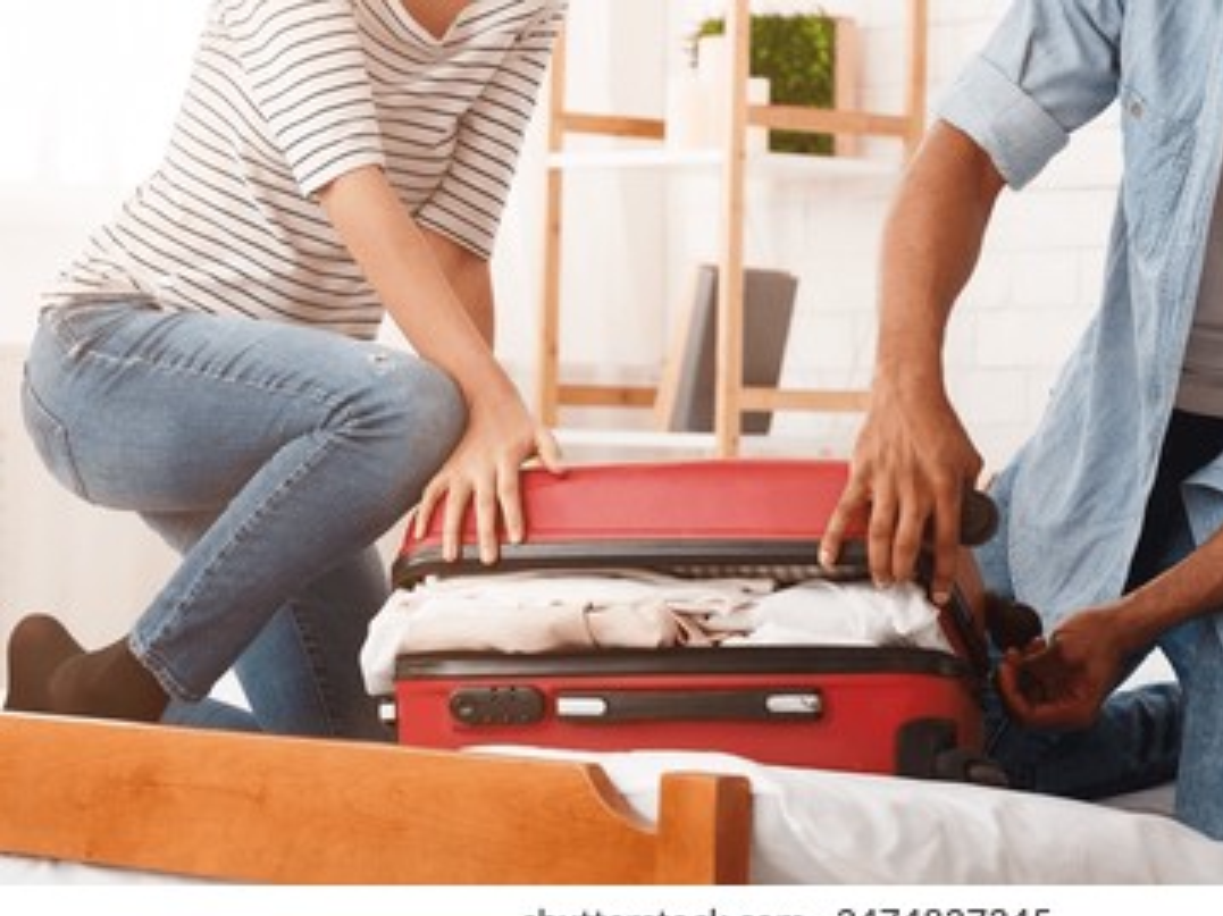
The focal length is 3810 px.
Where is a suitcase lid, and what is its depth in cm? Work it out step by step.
Pixel: (672, 522)
Endpoints: (407, 536), (993, 509)
Size in the image = √((993 - 407)² + (536 - 509)²) = 587 px
Actual size ≈ 60.0 cm
Distance from the camera = focal length · actual size / size in the image = 3810 · 60.0 / 587 = 389.4 cm
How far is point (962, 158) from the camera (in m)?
4.40
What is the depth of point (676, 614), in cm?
386.4
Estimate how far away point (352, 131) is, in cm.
426.1
